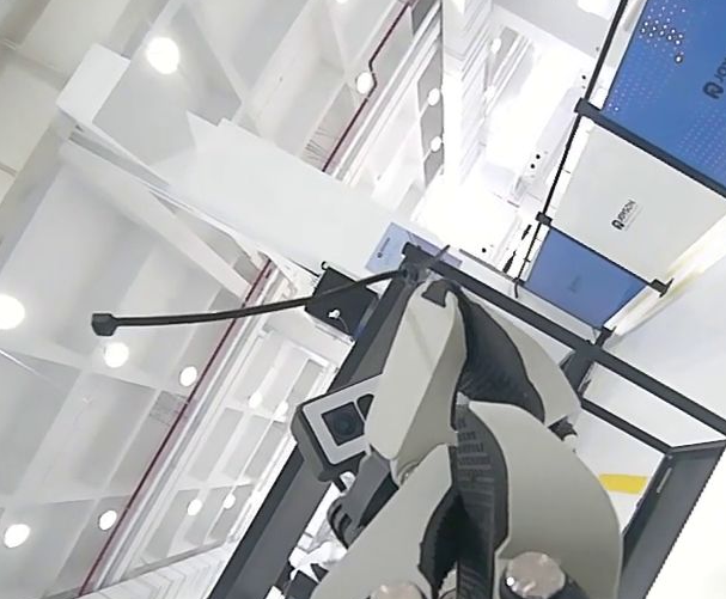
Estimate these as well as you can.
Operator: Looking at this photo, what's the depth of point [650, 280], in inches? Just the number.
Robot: 150.7
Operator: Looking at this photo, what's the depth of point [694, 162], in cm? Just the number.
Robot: 274.8
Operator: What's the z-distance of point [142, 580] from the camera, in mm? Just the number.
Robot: 4920
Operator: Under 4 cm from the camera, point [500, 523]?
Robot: Nope.
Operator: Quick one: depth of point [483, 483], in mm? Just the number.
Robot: 102
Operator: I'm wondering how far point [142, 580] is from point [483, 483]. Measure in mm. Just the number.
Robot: 5707
